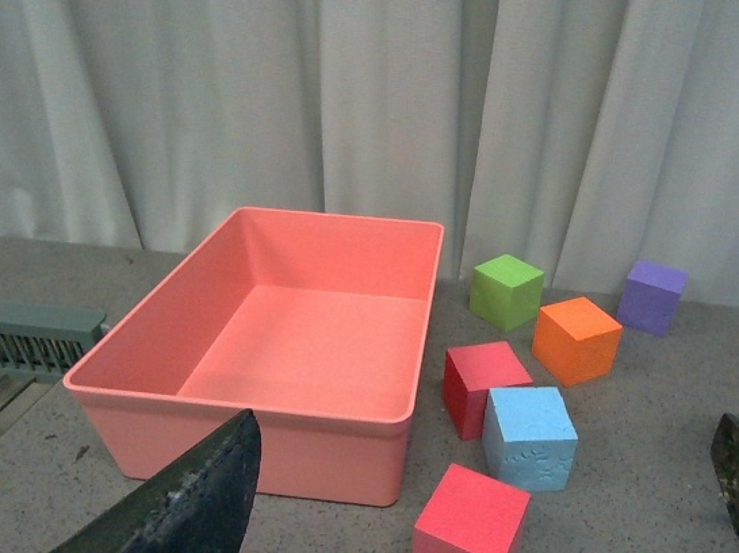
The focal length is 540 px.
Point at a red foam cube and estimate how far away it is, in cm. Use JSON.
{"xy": [483, 386], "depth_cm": 45.0}
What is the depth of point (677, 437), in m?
0.500
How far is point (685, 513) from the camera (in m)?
0.427
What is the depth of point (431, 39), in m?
0.568
